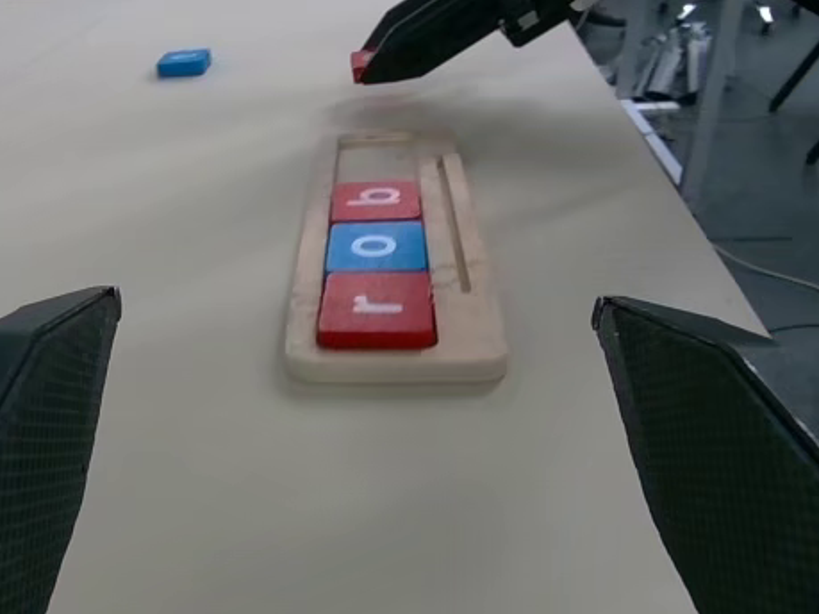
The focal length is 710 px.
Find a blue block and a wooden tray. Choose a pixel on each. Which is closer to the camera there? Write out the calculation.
Blue block: pixel (184, 61), depth ≈ 43.5 cm
Wooden tray: pixel (477, 307), depth ≈ 20.0 cm
Comparison: 20.0 < 43.5
Closer to the camera: wooden tray
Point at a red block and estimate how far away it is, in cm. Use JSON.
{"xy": [361, 65], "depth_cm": 34.7}
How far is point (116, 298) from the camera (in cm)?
10.3
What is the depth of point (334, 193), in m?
0.263
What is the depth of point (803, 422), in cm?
6.2
